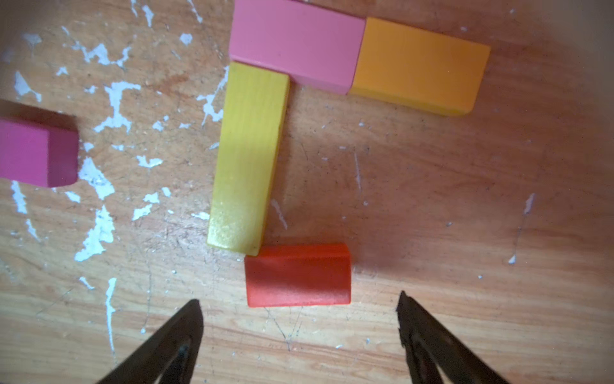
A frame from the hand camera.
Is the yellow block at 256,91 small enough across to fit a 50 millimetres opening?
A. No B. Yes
B. Yes
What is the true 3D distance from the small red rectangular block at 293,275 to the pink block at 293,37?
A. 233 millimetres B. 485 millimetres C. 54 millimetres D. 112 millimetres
D. 112 millimetres
